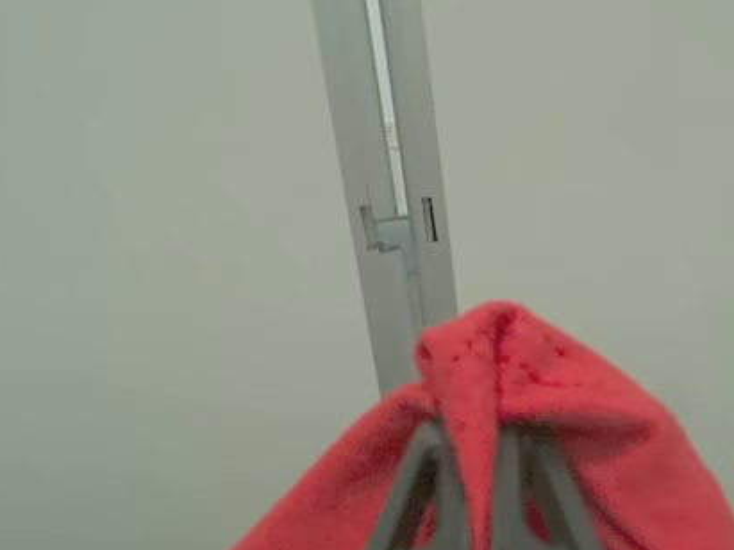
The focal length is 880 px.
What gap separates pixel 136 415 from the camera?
31.35 inches

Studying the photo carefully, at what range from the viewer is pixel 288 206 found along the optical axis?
710 mm

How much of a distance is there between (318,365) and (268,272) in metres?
0.087

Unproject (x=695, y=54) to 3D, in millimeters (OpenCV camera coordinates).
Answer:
(230, -153, 618)

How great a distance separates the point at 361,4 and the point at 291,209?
16.1 cm

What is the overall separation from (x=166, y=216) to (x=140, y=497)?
0.881 ft

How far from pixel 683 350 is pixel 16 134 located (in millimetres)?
555

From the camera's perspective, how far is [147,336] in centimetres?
77.2

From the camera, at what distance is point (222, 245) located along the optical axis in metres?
0.733

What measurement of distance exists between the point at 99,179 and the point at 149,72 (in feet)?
0.321

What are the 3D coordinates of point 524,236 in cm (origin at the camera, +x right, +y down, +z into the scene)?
(12.1, -2.8, 68.0)

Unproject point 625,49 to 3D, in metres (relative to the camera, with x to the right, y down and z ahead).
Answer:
(0.183, -0.157, 0.627)

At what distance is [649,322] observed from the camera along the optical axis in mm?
673

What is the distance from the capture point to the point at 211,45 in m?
0.689

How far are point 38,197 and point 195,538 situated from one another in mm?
329

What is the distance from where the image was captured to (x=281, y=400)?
0.759 m

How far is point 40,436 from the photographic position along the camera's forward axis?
0.825m

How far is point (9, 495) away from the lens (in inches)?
33.56
